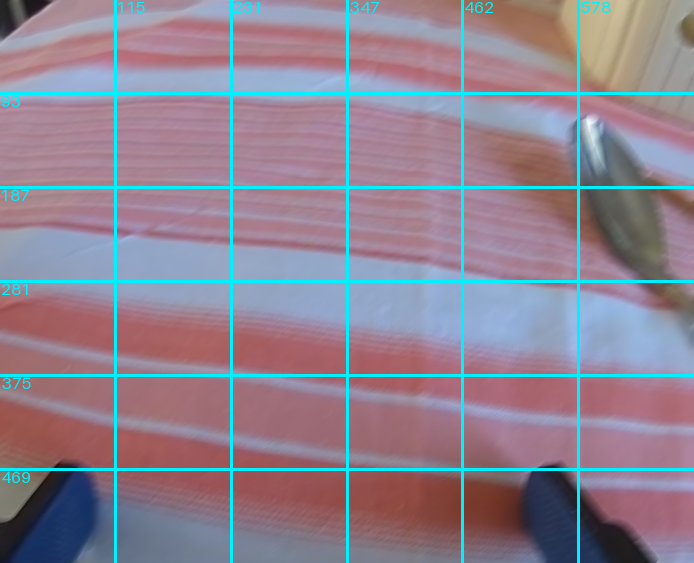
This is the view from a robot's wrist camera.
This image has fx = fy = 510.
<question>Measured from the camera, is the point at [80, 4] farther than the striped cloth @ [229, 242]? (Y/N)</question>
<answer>Y</answer>
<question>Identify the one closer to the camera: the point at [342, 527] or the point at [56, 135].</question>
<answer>The point at [342, 527]</answer>
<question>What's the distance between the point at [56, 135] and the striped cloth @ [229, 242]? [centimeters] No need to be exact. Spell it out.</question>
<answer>Eleven centimetres</answer>
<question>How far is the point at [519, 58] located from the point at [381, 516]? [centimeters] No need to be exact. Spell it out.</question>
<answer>Twenty-four centimetres</answer>
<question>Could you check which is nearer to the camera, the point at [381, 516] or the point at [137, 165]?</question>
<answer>The point at [381, 516]</answer>
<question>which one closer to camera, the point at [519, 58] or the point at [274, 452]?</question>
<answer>The point at [274, 452]</answer>
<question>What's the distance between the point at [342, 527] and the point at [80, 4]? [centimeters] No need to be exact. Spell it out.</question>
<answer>Thirty-nine centimetres</answer>
